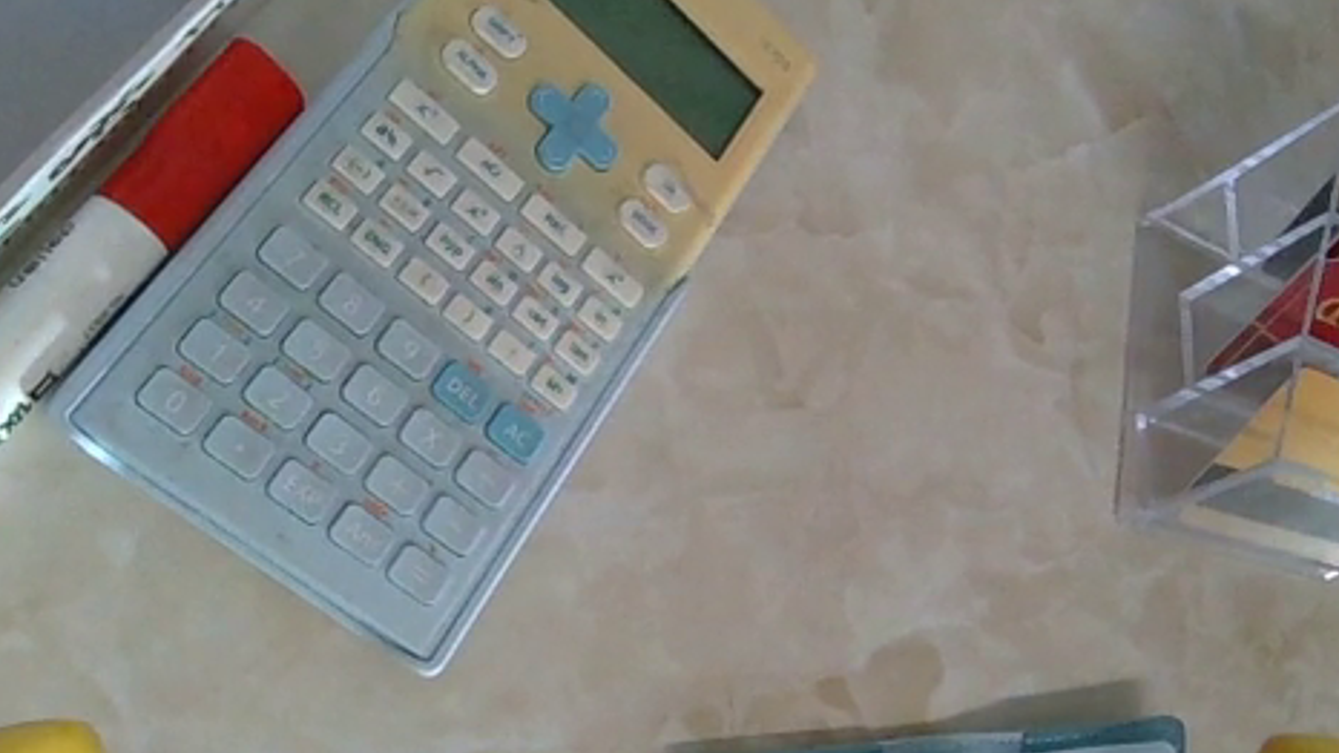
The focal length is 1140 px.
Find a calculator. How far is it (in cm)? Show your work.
Position in the image: (363, 377)
Edge pixels: (304, 116), (646, 349)
Span in the image = √((646 − 304)² + (349 − 116)²) = 414 px
Real span ≈ 7.9 cm
Distance from the camera = focal length × real span ÷ span in the image = 1140 × 7.9 ÷ 414 = 21.8 cm
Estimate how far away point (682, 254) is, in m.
0.240
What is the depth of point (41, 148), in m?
0.159
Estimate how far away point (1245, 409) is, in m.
0.302
